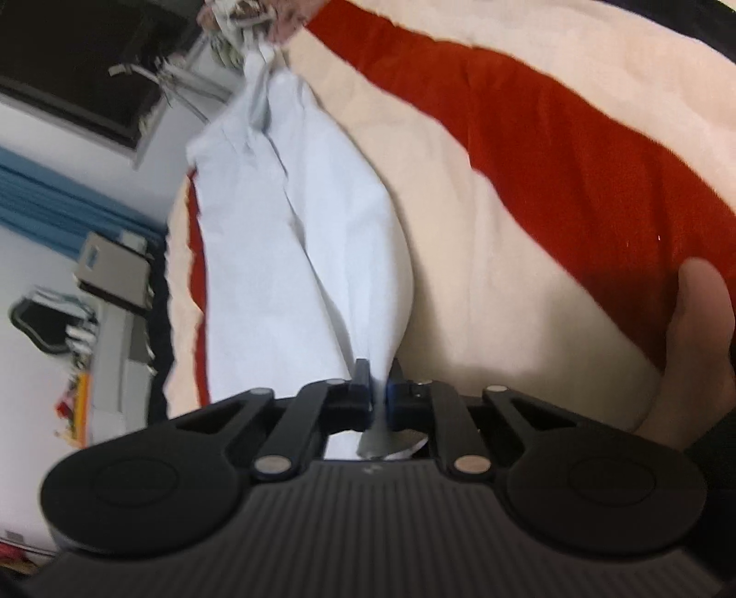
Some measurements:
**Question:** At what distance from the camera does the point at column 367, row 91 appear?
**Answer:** about 0.305 m

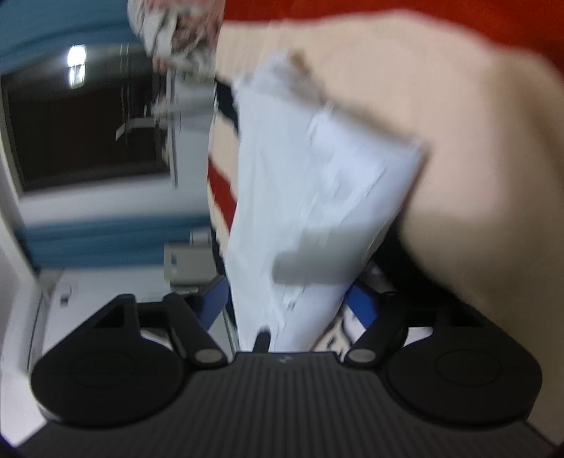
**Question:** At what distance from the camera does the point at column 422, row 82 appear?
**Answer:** about 0.097 m

